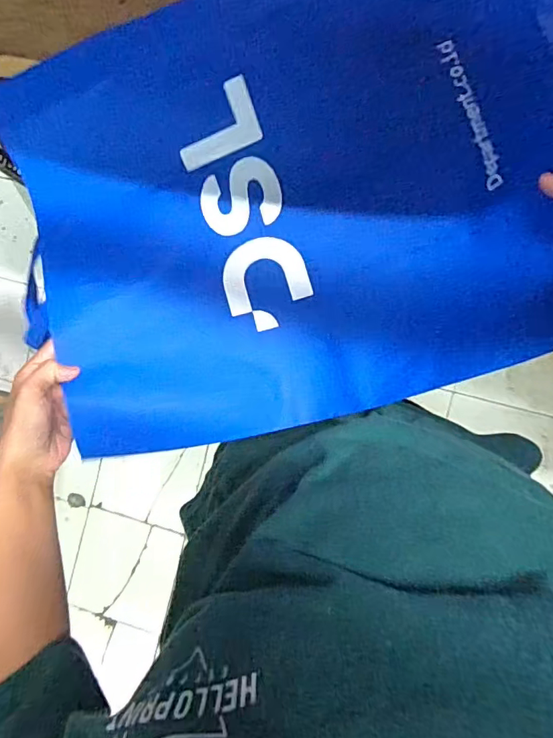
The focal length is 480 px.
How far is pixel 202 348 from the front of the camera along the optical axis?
475mm

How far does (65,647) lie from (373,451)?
0.947 ft

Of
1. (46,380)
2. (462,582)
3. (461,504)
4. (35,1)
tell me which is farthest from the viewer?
(35,1)

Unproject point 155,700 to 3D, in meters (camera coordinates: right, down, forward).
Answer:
(-0.058, 0.148, 0.224)

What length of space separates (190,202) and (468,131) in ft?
0.858

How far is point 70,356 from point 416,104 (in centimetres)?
39.3

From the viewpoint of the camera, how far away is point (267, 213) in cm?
48.5

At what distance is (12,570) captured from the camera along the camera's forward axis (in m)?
0.382

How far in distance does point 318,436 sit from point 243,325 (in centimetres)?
13.2

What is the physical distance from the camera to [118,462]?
1.424 meters

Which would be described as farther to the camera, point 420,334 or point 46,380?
point 420,334

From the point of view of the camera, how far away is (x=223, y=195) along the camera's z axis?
0.486 metres

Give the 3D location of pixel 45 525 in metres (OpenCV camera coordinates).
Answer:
(-0.203, 0.134, 0.400)

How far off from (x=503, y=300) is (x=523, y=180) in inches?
3.79

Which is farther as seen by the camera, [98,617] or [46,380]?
[98,617]

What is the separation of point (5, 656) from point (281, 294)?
39.3 centimetres

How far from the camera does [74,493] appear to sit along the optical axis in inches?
55.42

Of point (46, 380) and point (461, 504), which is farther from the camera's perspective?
point (46, 380)

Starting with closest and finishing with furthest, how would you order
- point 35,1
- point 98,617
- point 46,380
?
point 46,380, point 35,1, point 98,617

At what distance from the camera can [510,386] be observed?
4.599 ft

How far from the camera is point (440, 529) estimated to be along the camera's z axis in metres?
0.311

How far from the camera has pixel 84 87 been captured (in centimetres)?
44.7

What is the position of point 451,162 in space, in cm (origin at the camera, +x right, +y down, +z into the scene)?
(14.7, -18.4, 43.9)
